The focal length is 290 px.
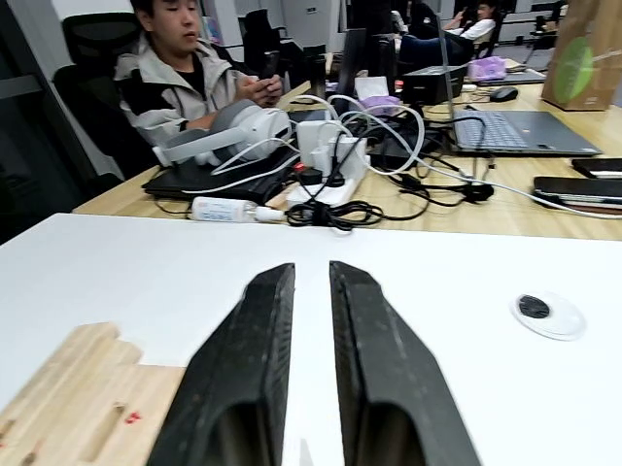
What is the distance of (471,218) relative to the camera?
40.2cm

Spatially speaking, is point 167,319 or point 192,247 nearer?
point 167,319

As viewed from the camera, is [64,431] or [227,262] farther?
[227,262]

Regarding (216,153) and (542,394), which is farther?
(216,153)

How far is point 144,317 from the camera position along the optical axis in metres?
0.302

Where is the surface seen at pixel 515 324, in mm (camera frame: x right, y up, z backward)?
(174, -63, -250)

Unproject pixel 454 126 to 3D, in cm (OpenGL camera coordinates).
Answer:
(32.9, 28.4, -67.6)

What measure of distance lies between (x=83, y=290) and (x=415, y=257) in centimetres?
39.1

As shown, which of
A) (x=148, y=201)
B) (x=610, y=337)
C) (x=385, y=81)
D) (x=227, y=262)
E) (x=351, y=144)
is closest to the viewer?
(x=610, y=337)

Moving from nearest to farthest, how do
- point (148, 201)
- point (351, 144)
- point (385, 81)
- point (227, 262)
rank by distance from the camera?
point (227, 262)
point (351, 144)
point (148, 201)
point (385, 81)

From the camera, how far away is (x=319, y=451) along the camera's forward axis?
182 mm

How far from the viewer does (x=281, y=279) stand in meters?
0.083

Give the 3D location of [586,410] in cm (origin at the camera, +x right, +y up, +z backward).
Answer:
(18.2, -10.5, -19.1)

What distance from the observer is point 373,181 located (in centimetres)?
53.1

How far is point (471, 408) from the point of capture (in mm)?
201

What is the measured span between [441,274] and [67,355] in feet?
1.157

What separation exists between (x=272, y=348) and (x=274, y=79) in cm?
98.9

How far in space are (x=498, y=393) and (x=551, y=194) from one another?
13.03 inches

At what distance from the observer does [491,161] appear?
54.0 centimetres

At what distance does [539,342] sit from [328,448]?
0.612 ft

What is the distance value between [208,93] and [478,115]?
0.849 m

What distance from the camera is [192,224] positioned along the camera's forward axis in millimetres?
454

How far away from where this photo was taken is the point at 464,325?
10.04 inches
